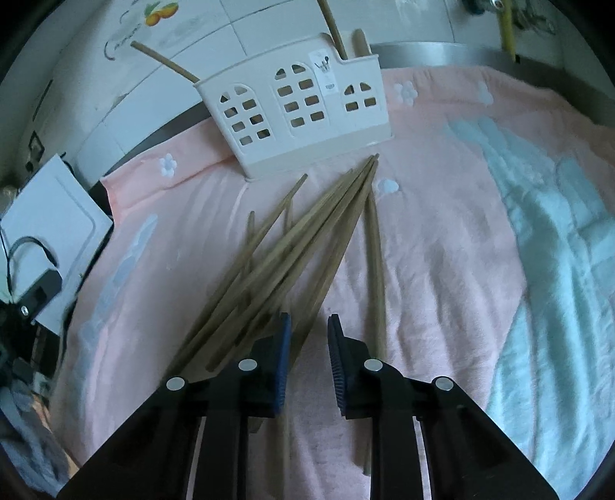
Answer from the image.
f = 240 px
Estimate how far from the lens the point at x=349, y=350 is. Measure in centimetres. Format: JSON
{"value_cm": 8.8}
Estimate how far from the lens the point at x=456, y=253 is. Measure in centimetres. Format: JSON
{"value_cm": 13.3}
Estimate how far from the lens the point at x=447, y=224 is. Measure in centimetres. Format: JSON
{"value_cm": 14.9}
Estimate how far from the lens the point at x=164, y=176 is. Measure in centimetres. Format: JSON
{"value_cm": 37.1}
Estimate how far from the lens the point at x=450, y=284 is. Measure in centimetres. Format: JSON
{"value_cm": 12.3}
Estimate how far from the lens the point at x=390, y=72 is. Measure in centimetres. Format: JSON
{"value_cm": 24.1}
